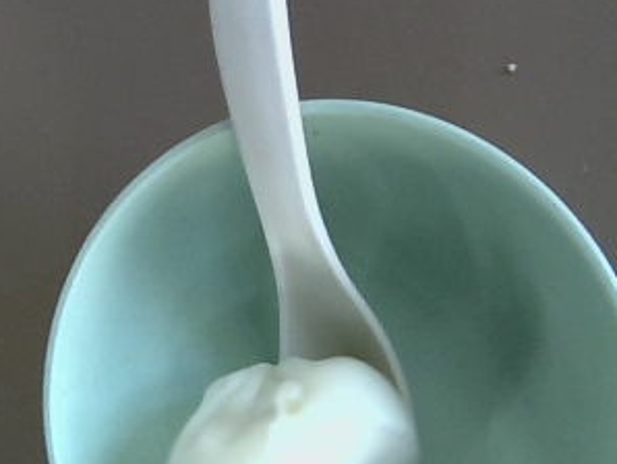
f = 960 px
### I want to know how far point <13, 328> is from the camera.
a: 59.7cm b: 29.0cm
b

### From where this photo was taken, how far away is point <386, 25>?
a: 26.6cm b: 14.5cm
a

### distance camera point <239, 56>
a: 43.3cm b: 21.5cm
b

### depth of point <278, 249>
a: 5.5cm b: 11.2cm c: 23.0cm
c

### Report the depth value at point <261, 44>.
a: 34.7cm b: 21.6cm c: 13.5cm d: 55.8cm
b

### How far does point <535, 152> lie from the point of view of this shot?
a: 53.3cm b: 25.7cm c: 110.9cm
b

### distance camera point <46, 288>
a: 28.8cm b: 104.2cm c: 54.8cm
a

